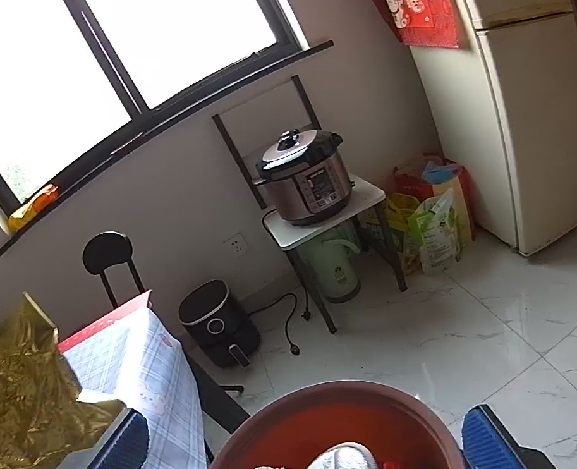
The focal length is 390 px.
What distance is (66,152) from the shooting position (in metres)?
1.424

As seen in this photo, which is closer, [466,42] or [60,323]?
[466,42]

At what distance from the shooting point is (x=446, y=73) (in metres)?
1.209

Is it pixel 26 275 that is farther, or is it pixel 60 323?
pixel 60 323

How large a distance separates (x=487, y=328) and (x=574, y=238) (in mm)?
593

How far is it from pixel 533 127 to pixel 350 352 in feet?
3.329

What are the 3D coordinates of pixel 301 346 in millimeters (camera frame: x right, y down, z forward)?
(48, 430, 1460)

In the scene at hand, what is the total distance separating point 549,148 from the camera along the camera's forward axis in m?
1.098

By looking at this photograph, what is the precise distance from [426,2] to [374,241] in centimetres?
96.2

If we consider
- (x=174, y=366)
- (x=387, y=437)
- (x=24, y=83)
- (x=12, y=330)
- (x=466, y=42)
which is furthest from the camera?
(x=24, y=83)

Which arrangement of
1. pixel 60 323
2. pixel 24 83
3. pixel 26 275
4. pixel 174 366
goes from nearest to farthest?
pixel 174 366 < pixel 24 83 < pixel 26 275 < pixel 60 323

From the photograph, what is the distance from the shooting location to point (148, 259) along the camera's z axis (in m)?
1.551

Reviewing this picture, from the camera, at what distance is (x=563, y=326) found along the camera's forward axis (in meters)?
0.997

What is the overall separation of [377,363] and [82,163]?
138.2cm

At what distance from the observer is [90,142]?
56.91 inches

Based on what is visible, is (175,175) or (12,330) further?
(175,175)

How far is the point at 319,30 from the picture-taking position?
1395 millimetres

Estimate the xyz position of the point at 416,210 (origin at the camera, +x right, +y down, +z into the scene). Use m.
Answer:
(0.472, -0.097, 1.389)

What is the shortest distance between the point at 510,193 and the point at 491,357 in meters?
0.573

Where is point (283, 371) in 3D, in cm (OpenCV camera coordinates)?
(-2.1, 51.0, 138.7)

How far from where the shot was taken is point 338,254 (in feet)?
4.906

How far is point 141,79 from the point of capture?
1.422 meters

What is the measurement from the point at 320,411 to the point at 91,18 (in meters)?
1.605
